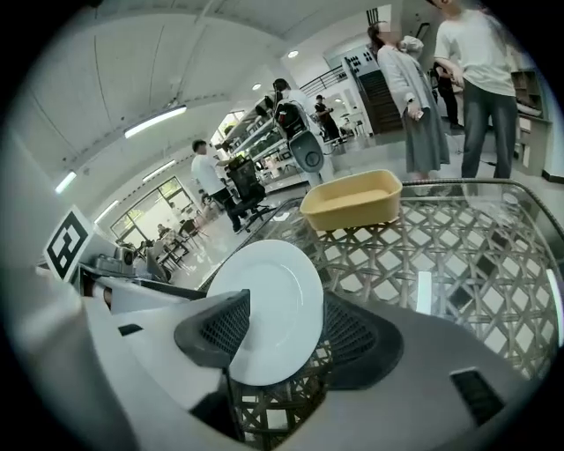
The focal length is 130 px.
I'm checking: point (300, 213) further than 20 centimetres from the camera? Yes
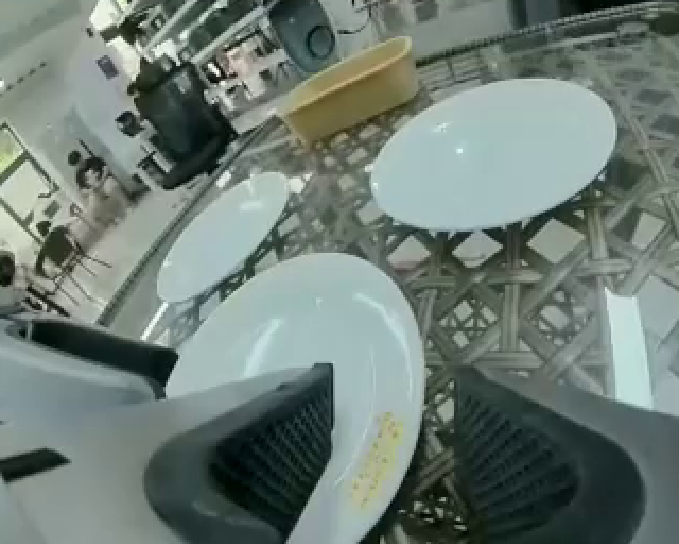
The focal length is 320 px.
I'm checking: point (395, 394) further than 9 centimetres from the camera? Yes
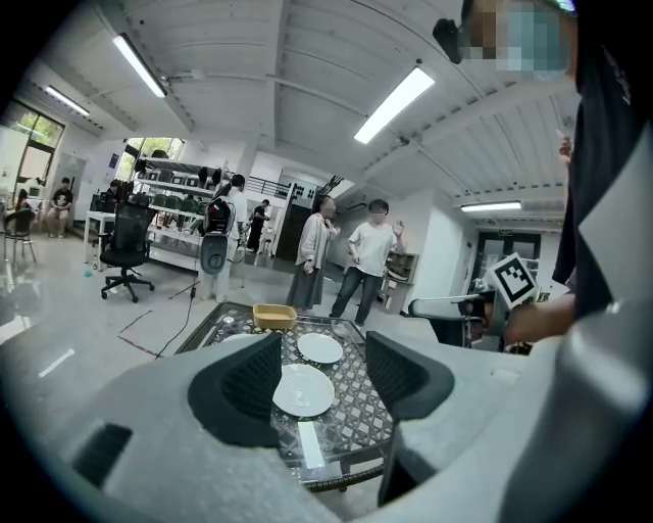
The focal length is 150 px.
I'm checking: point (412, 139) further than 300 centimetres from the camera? No
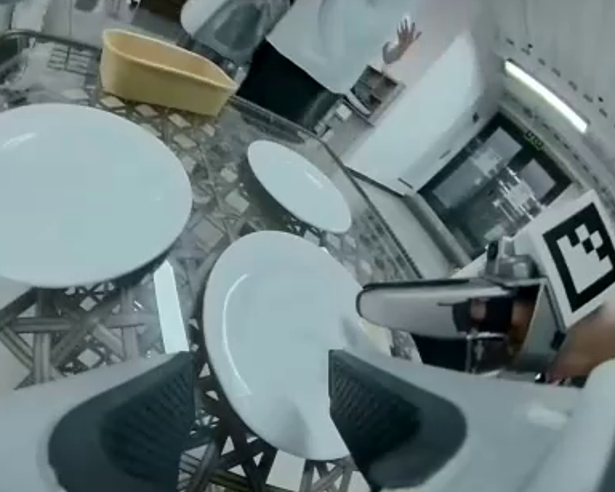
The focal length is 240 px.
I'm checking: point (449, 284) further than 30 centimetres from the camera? No
